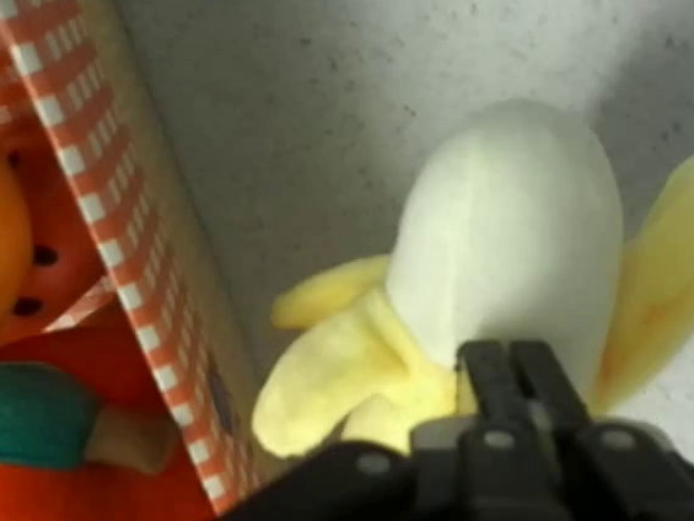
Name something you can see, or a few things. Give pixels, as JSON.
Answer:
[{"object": "partly hidden red plush", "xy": [68, 225]}]

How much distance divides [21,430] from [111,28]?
11.1cm

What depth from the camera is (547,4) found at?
0.824 ft

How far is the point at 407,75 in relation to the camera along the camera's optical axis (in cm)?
26.5

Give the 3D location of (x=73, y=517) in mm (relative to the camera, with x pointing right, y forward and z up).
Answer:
(-66, 216, -63)

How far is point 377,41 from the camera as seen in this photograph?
262mm

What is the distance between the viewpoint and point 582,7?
250 mm

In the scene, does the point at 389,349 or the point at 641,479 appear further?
the point at 389,349

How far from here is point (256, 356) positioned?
12.26 inches

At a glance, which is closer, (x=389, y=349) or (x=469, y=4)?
(x=389, y=349)

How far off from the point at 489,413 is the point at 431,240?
4.0cm

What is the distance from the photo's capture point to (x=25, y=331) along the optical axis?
24.1 cm

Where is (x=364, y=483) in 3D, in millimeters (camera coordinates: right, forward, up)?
(2, 114, -29)

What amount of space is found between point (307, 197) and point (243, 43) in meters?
0.051

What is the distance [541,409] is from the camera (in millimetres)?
140

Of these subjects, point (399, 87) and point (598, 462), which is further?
point (399, 87)

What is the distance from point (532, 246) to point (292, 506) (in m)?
0.072

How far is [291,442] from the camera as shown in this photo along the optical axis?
0.189m
